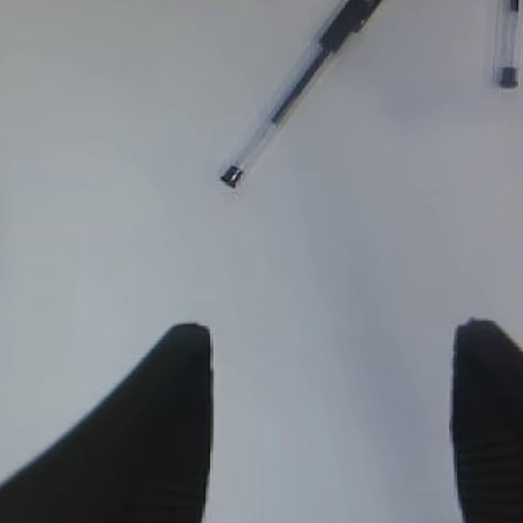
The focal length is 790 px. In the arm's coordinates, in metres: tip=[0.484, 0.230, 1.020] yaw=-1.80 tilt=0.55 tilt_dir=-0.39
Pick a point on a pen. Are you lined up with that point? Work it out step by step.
Pen: pixel (353, 16)
Going straight down, the gripper lands at: (274, 332)
Error right in the picture ≈ 0.036 m
Error up in the picture ≈ 0.151 m
Picture right, in the arm's axes = (cos(yaw), sin(yaw)) = (cos(-1.80), sin(-1.80)) = (-0.227, -0.974)
Picture up, in the arm's axes = (-sin(yaw), cos(yaw)) = (0.974, -0.227)
Move = error right * picture right + error up * picture up = 0.036 * (-0.227, -0.974) + 0.151 * (0.974, -0.227) = (0.139, -0.069) m
Goal = tip + move = (0.484, 0.230) + (0.139, -0.069) = (0.623, 0.161) m
Distance to move = sqrt(0.139^2 + (-0.069)^2) = 0.155 m
Lined up (within 0.02 m)? 0.155 >= 0.02, so no
